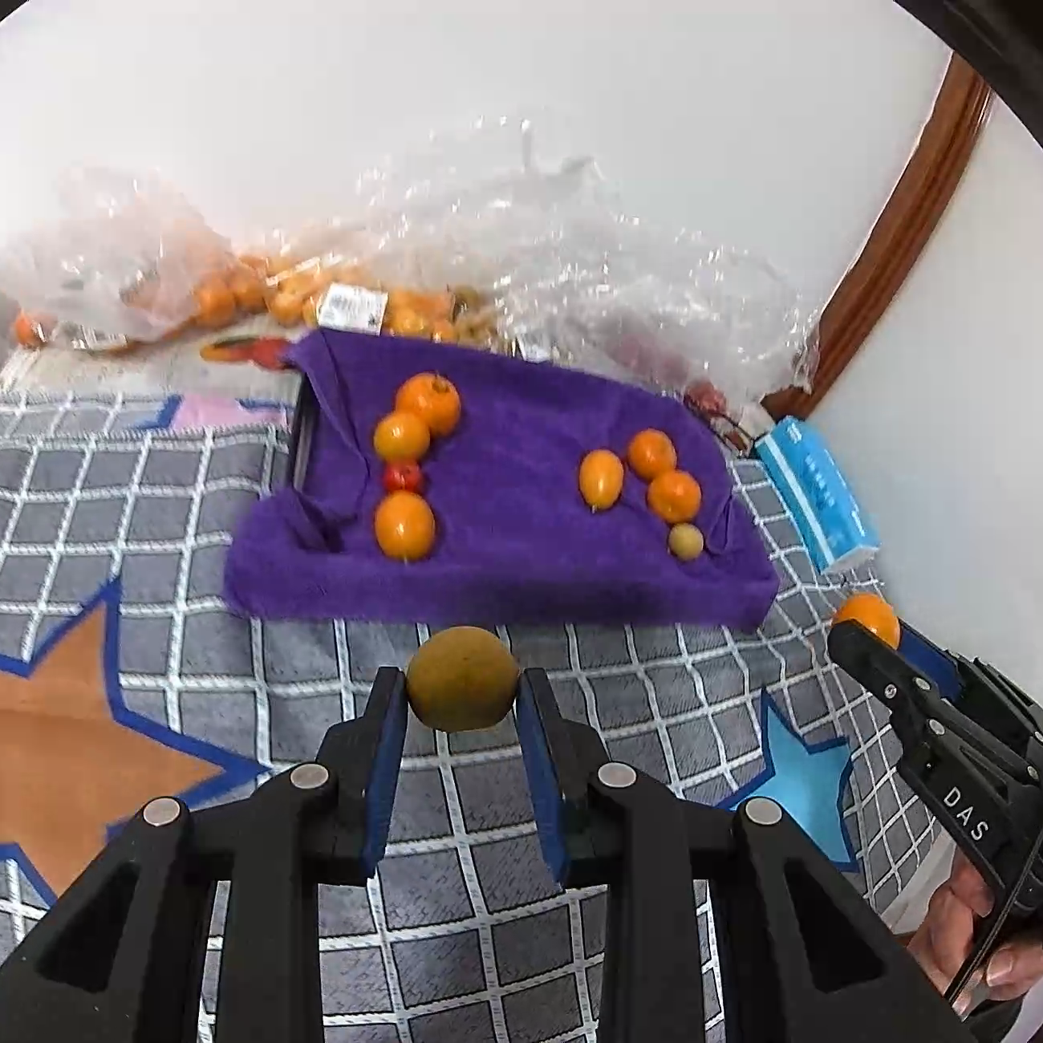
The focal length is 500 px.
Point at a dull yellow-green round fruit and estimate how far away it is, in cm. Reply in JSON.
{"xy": [461, 679], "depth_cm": 11.1}
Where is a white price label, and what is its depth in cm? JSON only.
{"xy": [346, 306], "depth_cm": 36.0}
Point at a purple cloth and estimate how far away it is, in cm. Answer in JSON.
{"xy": [519, 552], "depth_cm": 29.2}
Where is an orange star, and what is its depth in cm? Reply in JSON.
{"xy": [65, 758], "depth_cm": 15.2}
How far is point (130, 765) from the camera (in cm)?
16.4
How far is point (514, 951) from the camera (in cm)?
16.1
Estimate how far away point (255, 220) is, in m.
0.35
